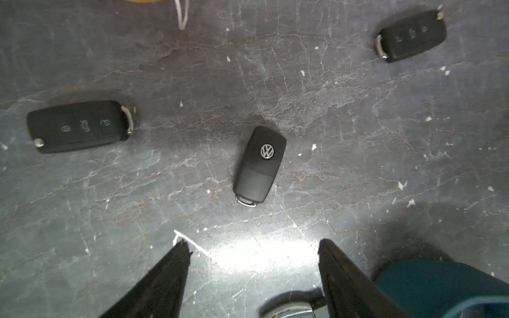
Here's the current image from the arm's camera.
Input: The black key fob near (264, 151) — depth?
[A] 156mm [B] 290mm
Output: A
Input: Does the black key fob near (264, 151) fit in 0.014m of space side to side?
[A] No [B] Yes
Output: A
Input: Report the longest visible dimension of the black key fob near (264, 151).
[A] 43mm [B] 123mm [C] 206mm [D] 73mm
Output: D
